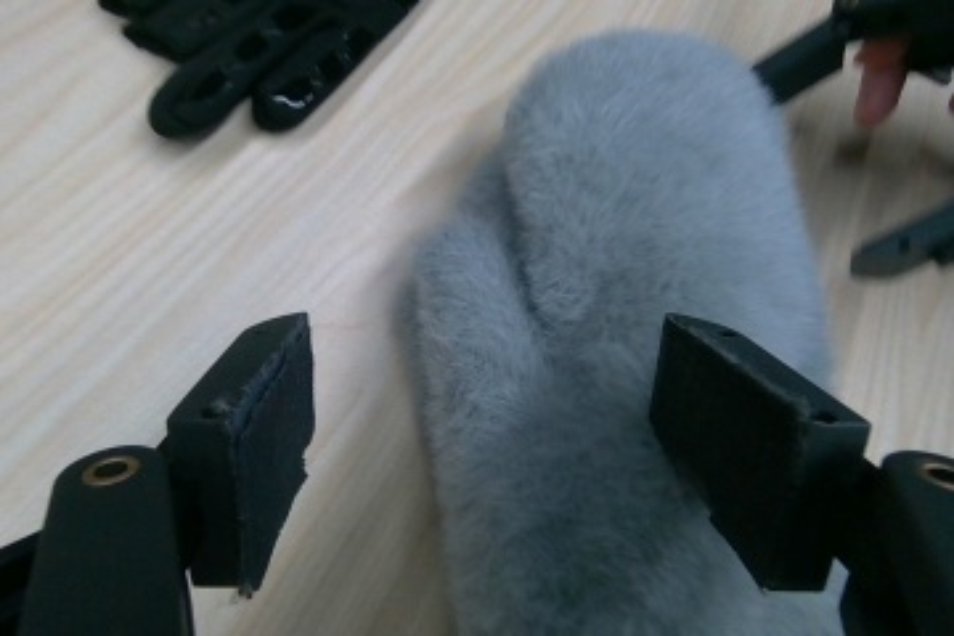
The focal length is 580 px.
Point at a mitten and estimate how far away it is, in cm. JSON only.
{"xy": [629, 306], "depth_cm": 13.8}
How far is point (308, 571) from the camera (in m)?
0.143
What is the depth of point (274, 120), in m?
0.197
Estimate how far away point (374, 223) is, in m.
0.194
